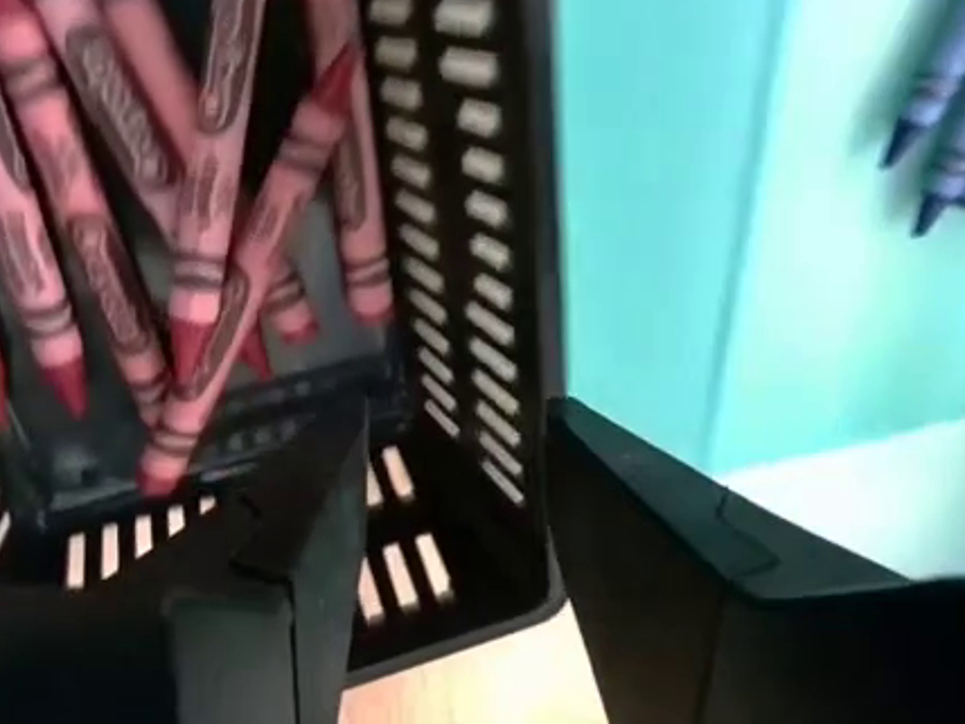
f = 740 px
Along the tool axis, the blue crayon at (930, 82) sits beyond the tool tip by seventy-eight millimetres.
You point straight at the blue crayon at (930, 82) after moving one hundred ten millimetres right and forty-seven millimetres up.
